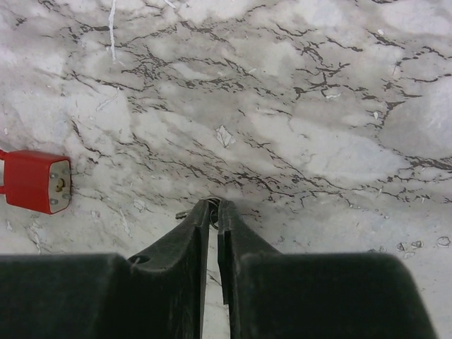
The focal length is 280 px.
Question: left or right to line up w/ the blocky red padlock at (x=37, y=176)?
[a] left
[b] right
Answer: a

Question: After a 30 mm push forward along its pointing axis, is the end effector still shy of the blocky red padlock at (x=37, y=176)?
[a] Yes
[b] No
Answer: b

